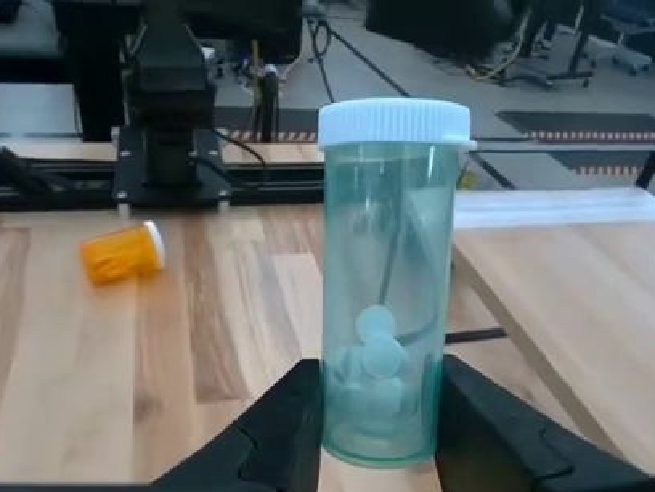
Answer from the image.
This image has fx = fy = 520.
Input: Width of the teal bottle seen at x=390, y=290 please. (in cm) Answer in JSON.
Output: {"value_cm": 2.4}
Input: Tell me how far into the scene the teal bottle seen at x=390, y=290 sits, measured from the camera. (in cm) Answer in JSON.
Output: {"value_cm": 9.3}
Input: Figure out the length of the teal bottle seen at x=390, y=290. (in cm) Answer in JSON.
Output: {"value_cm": 6.5}
